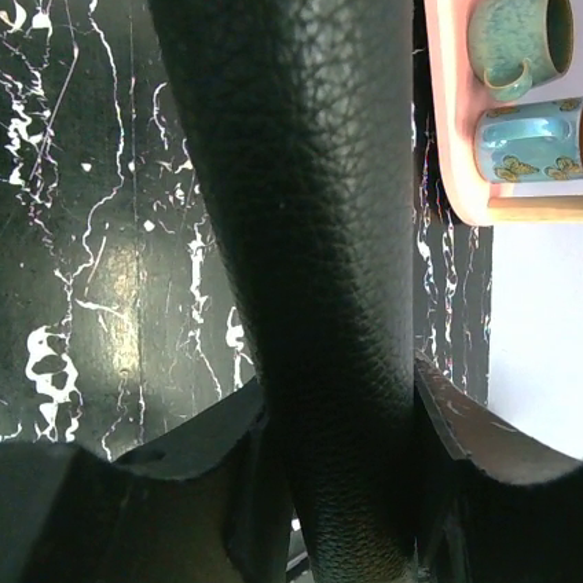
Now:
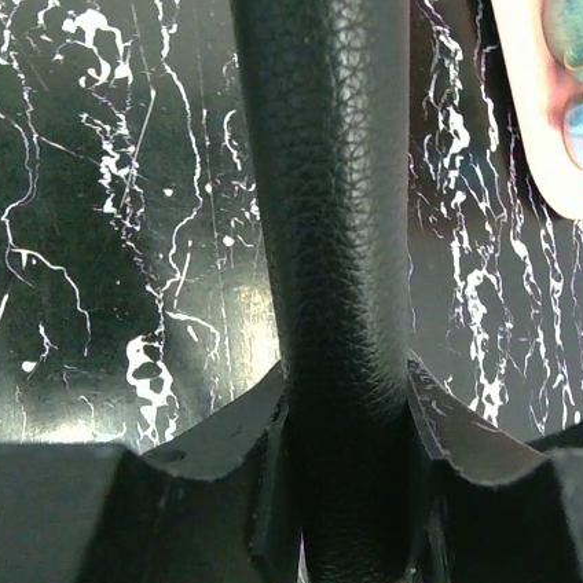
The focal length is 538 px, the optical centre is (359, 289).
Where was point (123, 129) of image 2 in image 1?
[37, 89]
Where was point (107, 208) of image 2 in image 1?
[14, 179]
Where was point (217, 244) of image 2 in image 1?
[137, 228]
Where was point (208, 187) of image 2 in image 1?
[131, 165]
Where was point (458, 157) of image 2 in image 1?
hidden
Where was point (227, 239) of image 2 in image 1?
[148, 224]
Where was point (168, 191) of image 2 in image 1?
[86, 166]
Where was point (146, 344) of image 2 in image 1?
[50, 335]
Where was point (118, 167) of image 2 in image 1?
[30, 132]
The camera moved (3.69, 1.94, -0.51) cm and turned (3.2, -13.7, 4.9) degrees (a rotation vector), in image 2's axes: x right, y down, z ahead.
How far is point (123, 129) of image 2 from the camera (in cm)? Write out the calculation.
In image 1: (37, 89)
Lens distortion: small
Without the rotation = (37, 89) rotated by (-3.2, 13.7, -4.9) degrees = (184, 161)
Parallax in x = 184 - 123 = 61 px
Pixels from centre = 184 - 359 = -175 px
Depth = (focal length * move right - pixels from centre * move ahead) / parallax = (538 * 3.69 - (-175) * (-0.51)) / 61 = (1985.22 - 89.25) / 61 = 1895.97 / 61 = 31.1 cm
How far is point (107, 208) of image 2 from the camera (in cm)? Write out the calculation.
In image 1: (14, 179)
Lens distortion: small
Without the rotation = (14, 179) rotated by (-3.2, 13.7, -4.9) degrees = (170, 242)
Parallax in x = 170 - 107 = 63 px
Pixels from centre = 170 - 359 = -189 px
Depth = (focal length * move right - pixels from centre * move ahead) / parallax = (538 * 3.69 - (-189) * (-0.51)) / 63 = (1985.22 - 96.39) / 63 = 1888.83 / 63 = 30.0 cm
